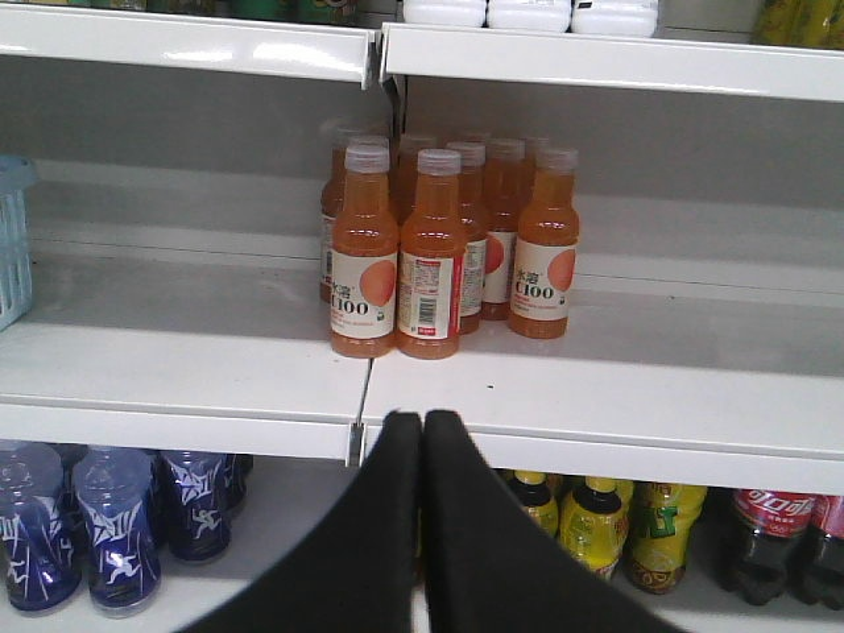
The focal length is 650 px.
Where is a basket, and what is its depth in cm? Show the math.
Position in the image: (19, 174)
Opposite edges: (18, 157), (18, 317)
Size in the image = 317 - 157 = 160 px
Physical size: about 15.6 cm
Distance from the camera = focal length * physical size / size in the image = 650 * 15.6 / 160 = 63.4 cm
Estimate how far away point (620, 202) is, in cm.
80.8
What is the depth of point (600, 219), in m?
0.817
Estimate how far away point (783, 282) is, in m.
0.833
